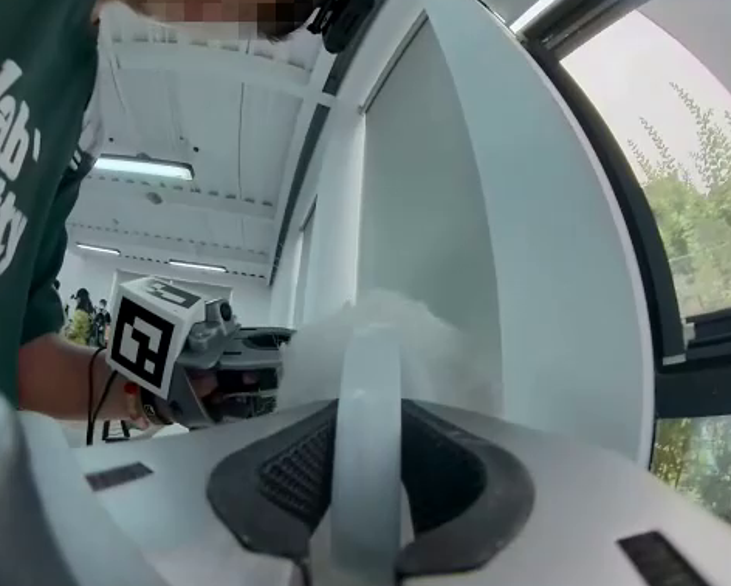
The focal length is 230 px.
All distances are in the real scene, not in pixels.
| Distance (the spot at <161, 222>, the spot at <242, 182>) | 1.98 m. |
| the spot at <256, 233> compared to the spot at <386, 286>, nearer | The spot at <386, 286>. |
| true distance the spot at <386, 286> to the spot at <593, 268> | 0.62 m. |
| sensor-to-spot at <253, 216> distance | 2.68 m. |
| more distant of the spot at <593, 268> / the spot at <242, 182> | The spot at <242, 182>. |
